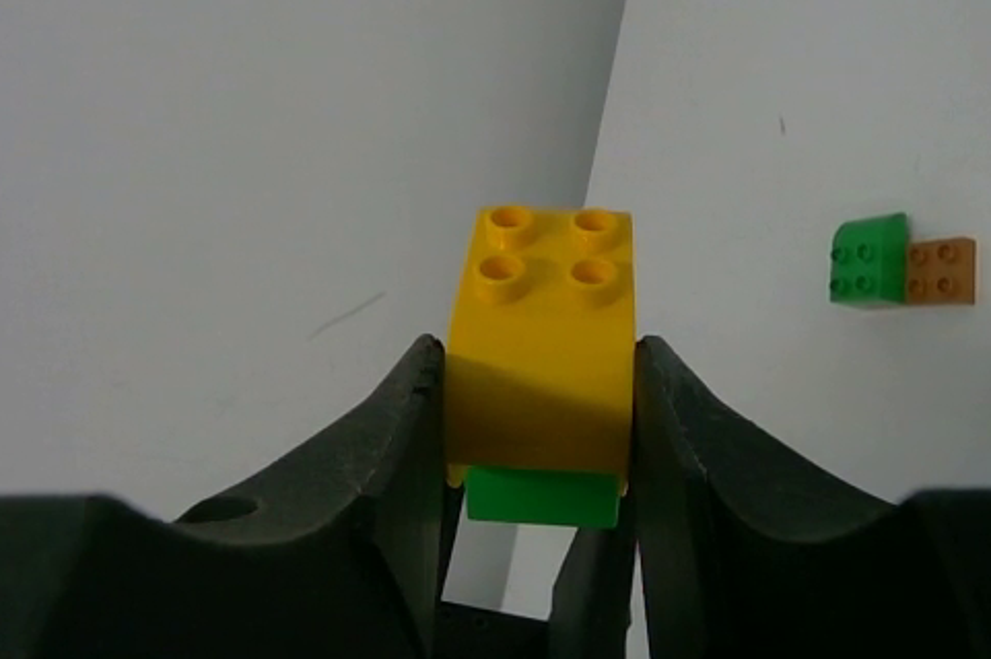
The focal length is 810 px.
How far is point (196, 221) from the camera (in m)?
0.642
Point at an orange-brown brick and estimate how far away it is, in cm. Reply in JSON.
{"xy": [942, 264], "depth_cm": 38.8}
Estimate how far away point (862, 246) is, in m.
0.406
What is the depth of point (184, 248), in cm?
63.9
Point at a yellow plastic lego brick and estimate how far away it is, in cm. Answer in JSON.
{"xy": [538, 351], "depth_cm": 13.8}
